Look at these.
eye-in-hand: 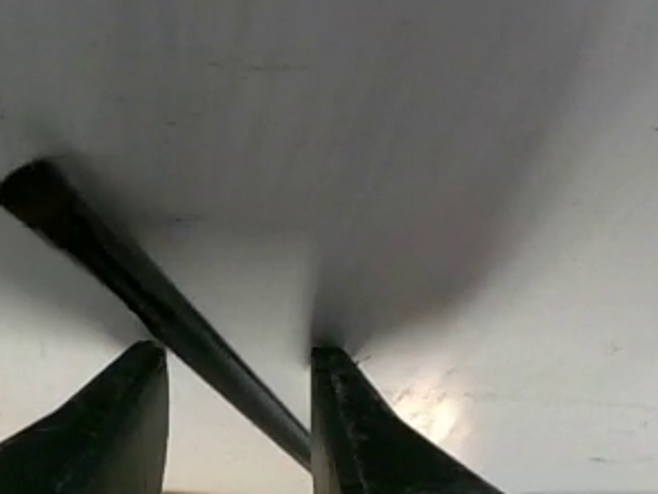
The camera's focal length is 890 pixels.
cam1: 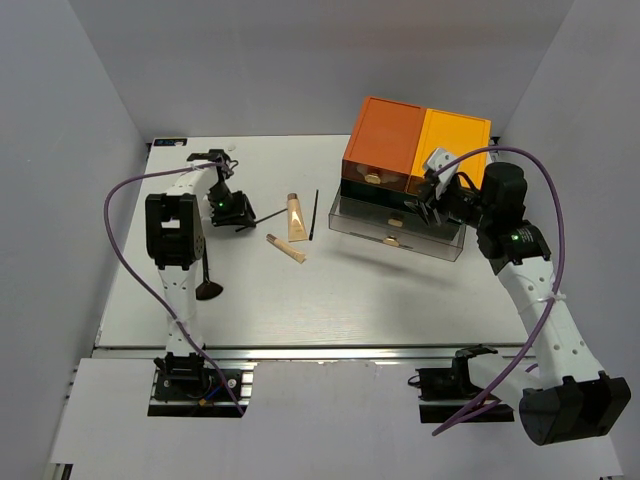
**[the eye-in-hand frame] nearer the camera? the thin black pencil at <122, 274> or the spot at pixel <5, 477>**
Measured from the camera, the closer of the thin black pencil at <122, 274> and the spot at pixel <5, 477> is the spot at pixel <5, 477>.

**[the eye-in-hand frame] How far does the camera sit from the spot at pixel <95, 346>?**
The scene depth at the spot at pixel <95, 346> is 5.8 in.

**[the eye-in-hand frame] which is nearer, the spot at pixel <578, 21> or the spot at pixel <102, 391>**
Of the spot at pixel <102, 391> and the spot at pixel <578, 21>, the one nearer the lens is the spot at pixel <578, 21>.

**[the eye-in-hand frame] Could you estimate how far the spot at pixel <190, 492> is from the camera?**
The distance from the camera to the spot at pixel <190, 492> is 8.9 in.

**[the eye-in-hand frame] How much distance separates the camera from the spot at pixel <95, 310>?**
The spot at pixel <95, 310> appears at a camera distance of 5.3 in.

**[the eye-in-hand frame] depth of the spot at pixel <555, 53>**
The depth of the spot at pixel <555, 53> is 3.3 in.

